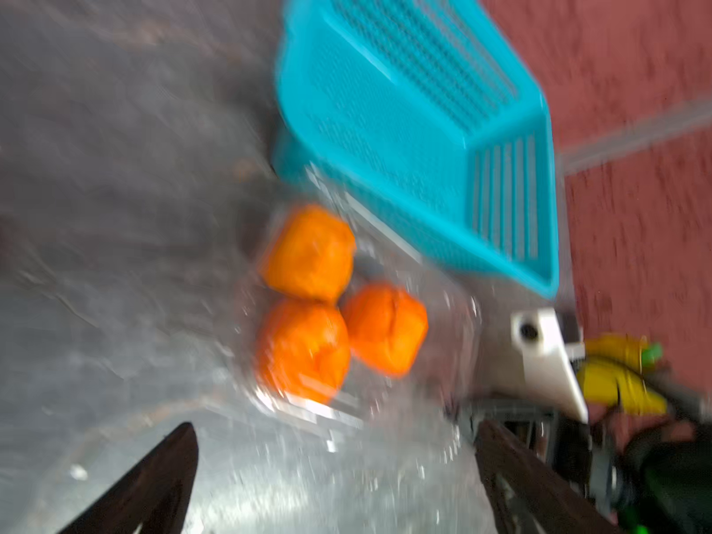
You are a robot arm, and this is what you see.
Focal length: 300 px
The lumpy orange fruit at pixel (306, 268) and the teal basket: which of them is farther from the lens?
the teal basket
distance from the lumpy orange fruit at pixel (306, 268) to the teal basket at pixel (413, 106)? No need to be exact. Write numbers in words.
twelve inches
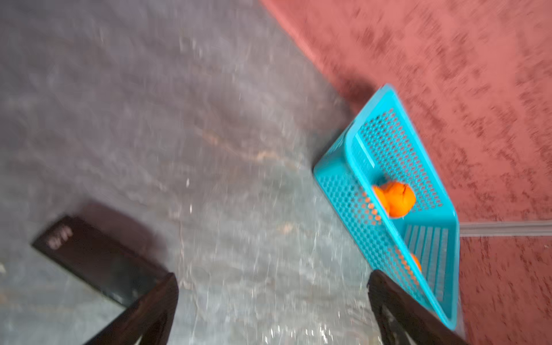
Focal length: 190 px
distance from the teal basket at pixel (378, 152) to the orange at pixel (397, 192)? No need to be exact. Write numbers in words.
four inches
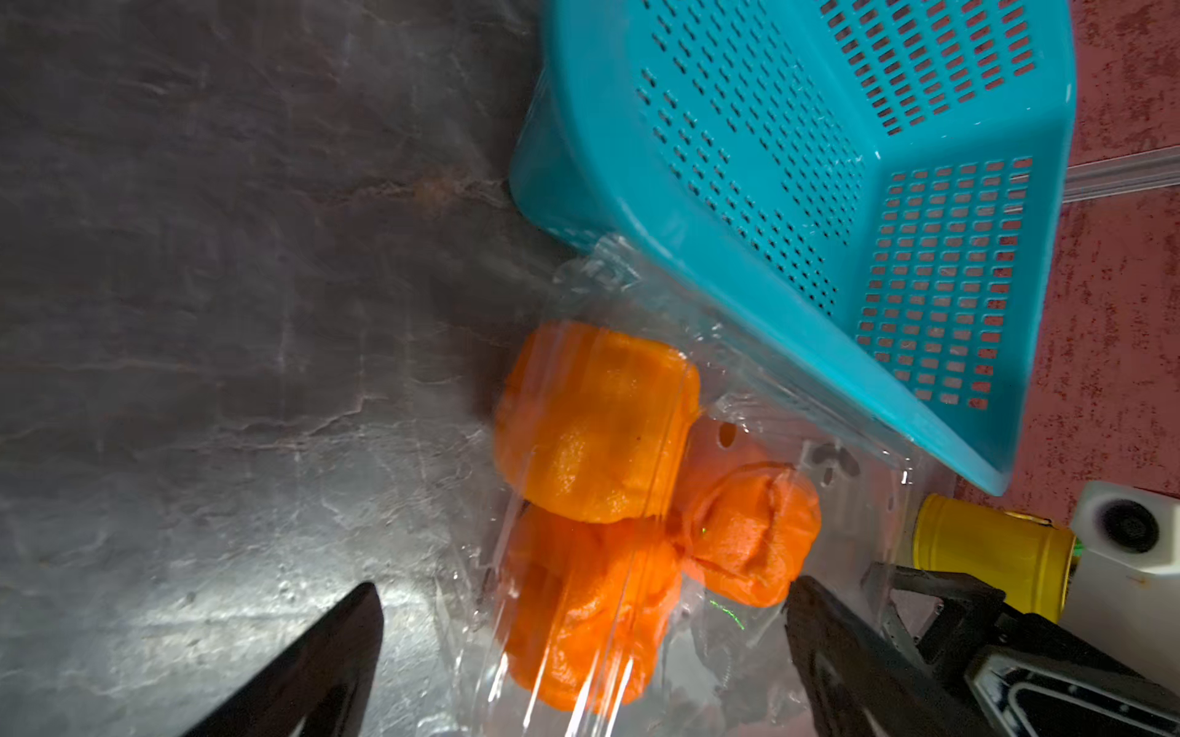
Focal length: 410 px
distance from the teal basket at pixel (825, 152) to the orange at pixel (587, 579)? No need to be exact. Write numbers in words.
twelve inches
